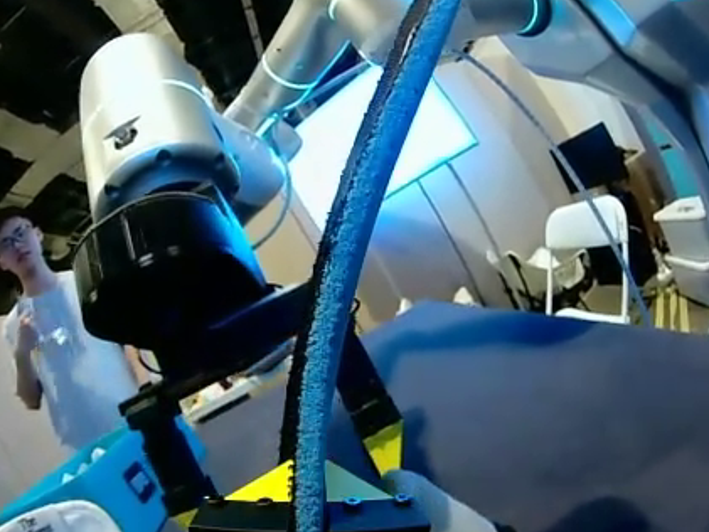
What is the depth value of the spot at (49, 120)? 2.8 meters.
Which is closer: the spot at (332, 236), the spot at (381, 317)? The spot at (332, 236).
Report the depth value at the spot at (553, 105). 2.4 meters.
Looking at this photo, what's the depth of the spot at (108, 246)? 0.1 meters.
How much is the distance from the spot at (49, 120) to the spot at (344, 154)? 3.8 meters.
What is the direct line distance between the spot at (553, 105) and the spot at (381, 317)? 2.3 meters.
From this vantage point, how far off is the spot at (595, 175)? 1.9 meters.
Let me know whether the spot at (344, 154) is farther from the camera than 0.9 meters. True or false? True.
